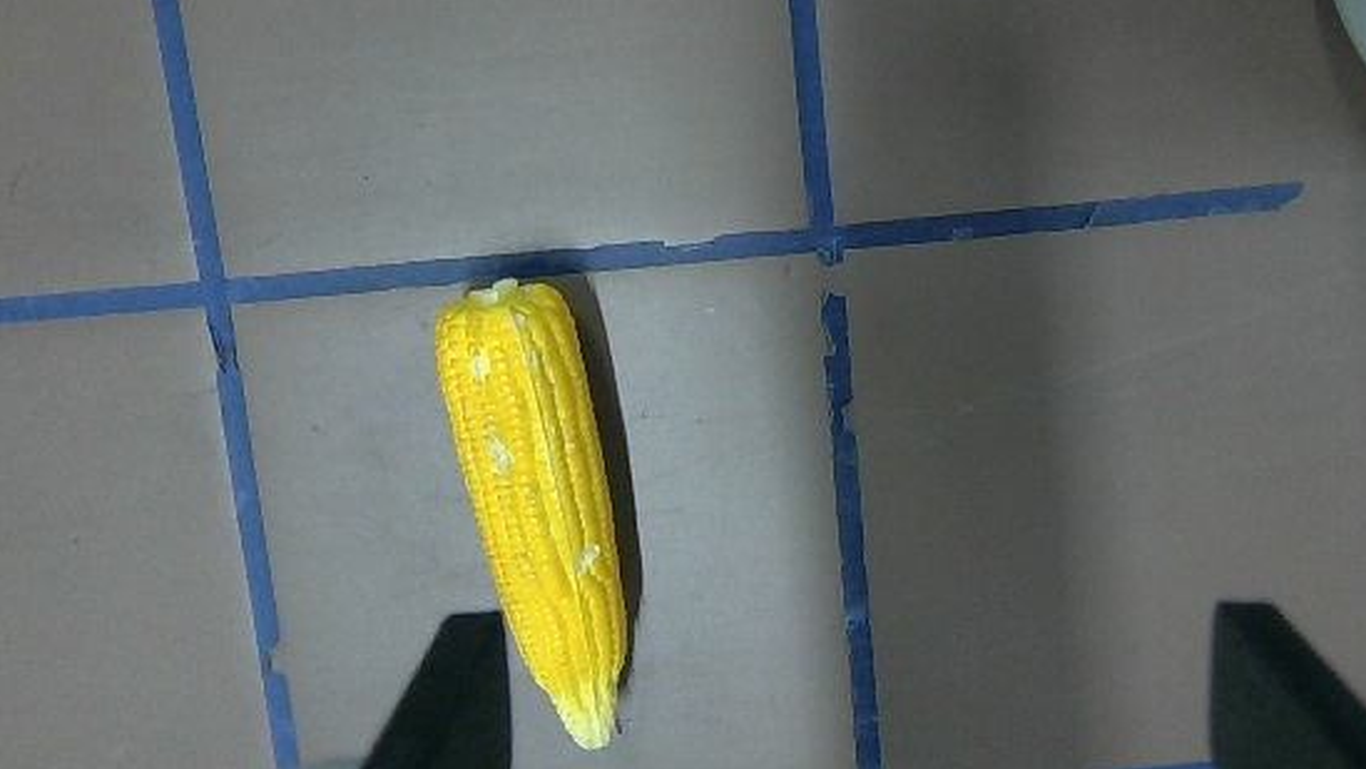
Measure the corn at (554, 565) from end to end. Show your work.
Real size ≈ 18.6 cm
Edges: (491, 286), (596, 747)
Size in the image = sqrt((596 - 491)^2 + (747 - 286)^2) = 473 px
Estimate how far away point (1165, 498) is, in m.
0.464
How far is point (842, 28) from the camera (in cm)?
43.7
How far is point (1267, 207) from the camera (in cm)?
44.7
